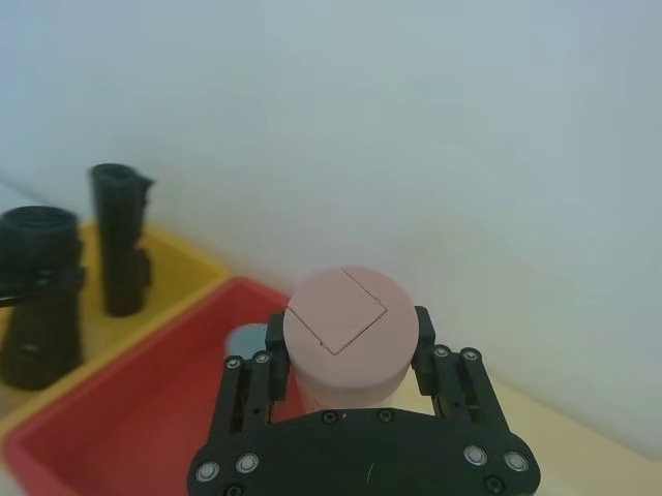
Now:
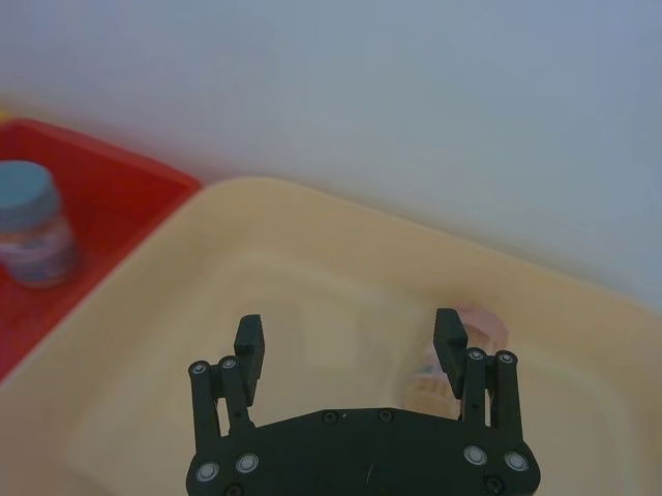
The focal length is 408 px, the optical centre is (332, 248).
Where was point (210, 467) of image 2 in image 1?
on the gripper
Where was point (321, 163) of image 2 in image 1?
hidden
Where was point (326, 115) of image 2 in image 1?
[492, 324]
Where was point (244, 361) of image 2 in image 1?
on the gripper
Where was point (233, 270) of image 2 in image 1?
hidden
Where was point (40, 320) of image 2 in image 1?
hidden
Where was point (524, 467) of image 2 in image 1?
on the gripper
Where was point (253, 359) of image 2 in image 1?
on the gripper
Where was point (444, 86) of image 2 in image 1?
[598, 328]
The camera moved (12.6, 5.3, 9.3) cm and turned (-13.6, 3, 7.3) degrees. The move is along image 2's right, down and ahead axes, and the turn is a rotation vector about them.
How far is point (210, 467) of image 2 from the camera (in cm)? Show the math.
In image 1: it moves with the camera, so can't triangulate
Depth ≈ 10.1 cm
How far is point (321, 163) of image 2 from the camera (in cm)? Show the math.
In image 1: hidden, so can't triangulate
Depth ≈ 29.4 cm
